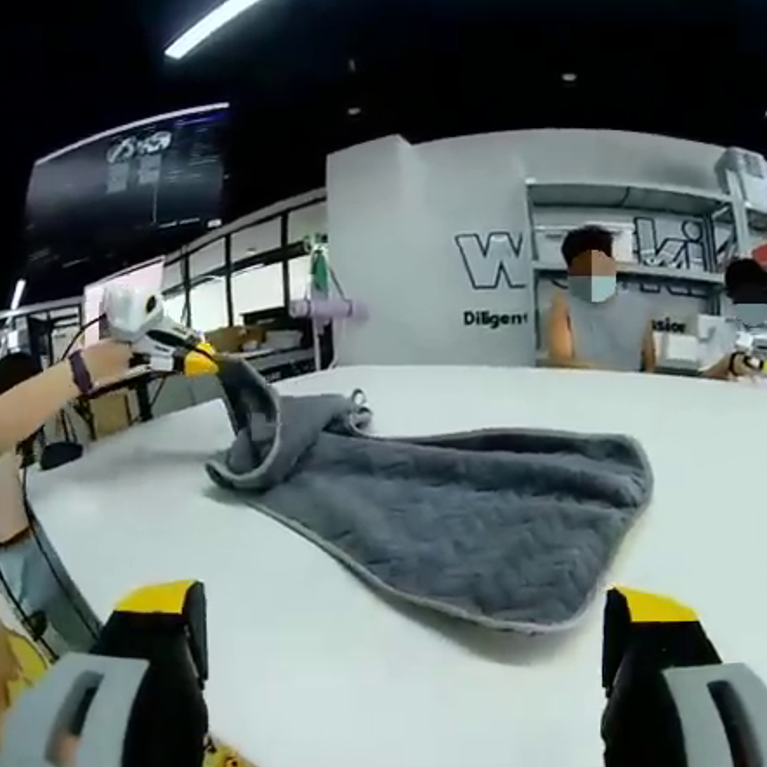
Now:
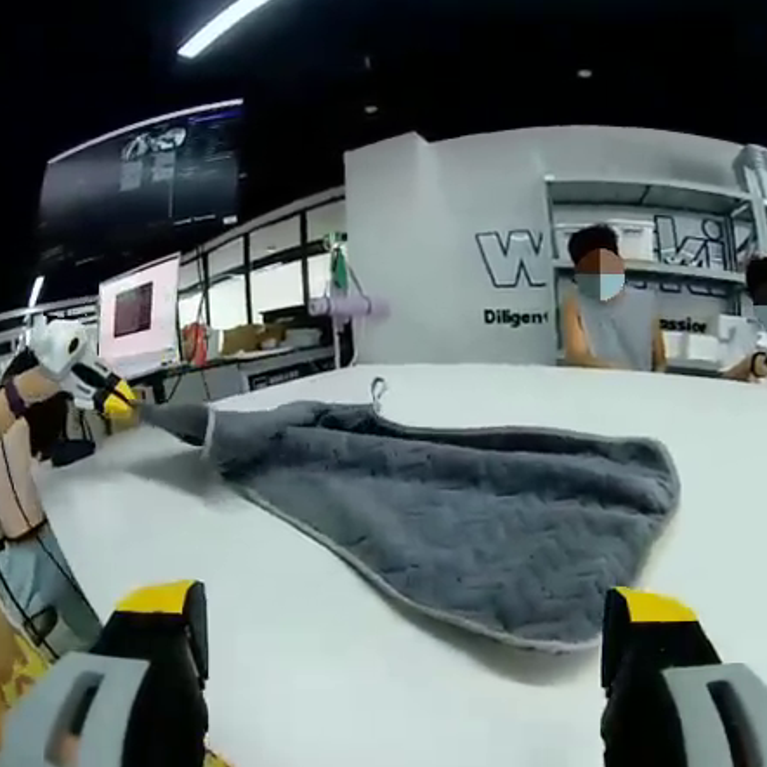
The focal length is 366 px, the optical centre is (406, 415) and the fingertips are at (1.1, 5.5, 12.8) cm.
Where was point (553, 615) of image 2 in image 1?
[529, 601]
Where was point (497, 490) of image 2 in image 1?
[476, 486]
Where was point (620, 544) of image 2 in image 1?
[593, 536]
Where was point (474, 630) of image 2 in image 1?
[454, 614]
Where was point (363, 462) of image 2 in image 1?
[347, 461]
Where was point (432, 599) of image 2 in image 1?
[415, 587]
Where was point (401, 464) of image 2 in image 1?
[384, 463]
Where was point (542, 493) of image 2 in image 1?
[520, 490]
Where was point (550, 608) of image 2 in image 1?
[526, 595]
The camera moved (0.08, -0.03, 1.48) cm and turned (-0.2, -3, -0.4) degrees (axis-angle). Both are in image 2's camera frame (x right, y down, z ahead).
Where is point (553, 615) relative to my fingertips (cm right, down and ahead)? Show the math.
In image 1: (529, 601)
Lens distortion: too large to triangulate
Estimated depth ~ 16.0 cm
Right of the camera ~ 7.7 cm
Down from the camera ~ 10.5 cm
From the fingertips = (right, down, depth) - fingertips = (7.7, 10.5, 16.0) - (1.1, 5.5, 12.8) = (6.6, 5.0, 3.2) cm
Would closing now pinch that exact spot? no
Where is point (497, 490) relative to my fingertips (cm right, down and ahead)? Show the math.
In image 1: (476, 486)
Lens distortion: small
Corrected for the turn = (476, 486) rotated by (0.2, 3, 0.4) degrees = (496, 486)
Shift in y = 486 - 490 = -4 px, too small to triangulate
Estimated depth ~ 30.9 cm
Right of the camera ~ 7.9 cm
Down from the camera ~ 6.6 cm
From the fingertips = (right, down, depth) - fingertips = (7.9, 6.6, 30.9) - (1.1, 5.5, 12.8) = (6.8, 1.1, 18.1) cm
Would closing now pinch that exact spot? no
